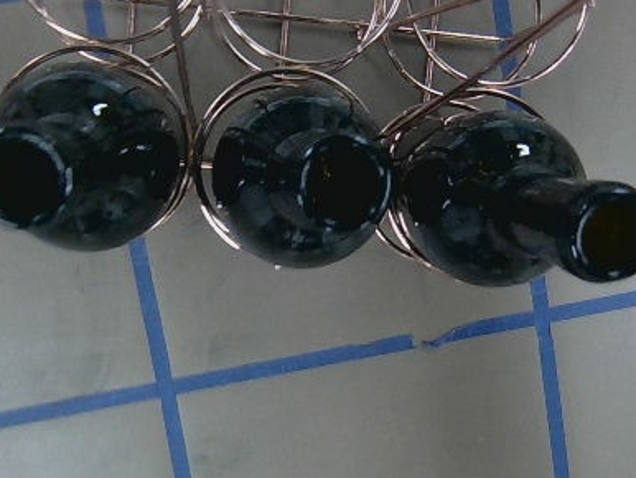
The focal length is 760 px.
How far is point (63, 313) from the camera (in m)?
0.446
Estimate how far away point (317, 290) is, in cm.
46.0
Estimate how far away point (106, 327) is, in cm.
45.0
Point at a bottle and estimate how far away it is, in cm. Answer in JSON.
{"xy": [498, 205], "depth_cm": 27.2}
